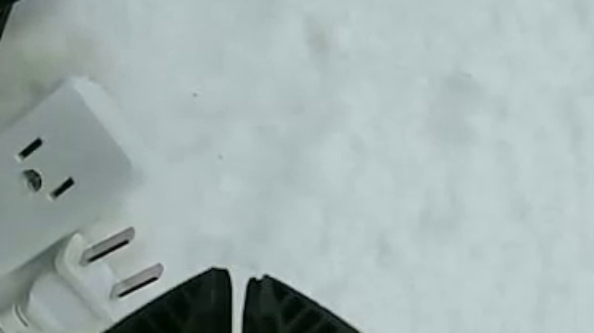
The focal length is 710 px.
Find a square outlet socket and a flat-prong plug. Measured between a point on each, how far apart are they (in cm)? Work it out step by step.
Square outlet socket: at (32, 194), depth ~ 17.3 cm
Flat-prong plug: at (80, 278), depth ~ 18.0 cm
Offset in the image plane ~ 2.3 cm
Depth offset = 18.0 - 17.3 = 0.7 cm
Total distance = sqrt(offset in the image plane**2 + depth offset**2) = sqrt(2.3**2 + 0.7**2) = 2.4 cm
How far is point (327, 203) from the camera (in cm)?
19.5
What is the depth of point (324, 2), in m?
0.192
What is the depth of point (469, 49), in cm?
19.4
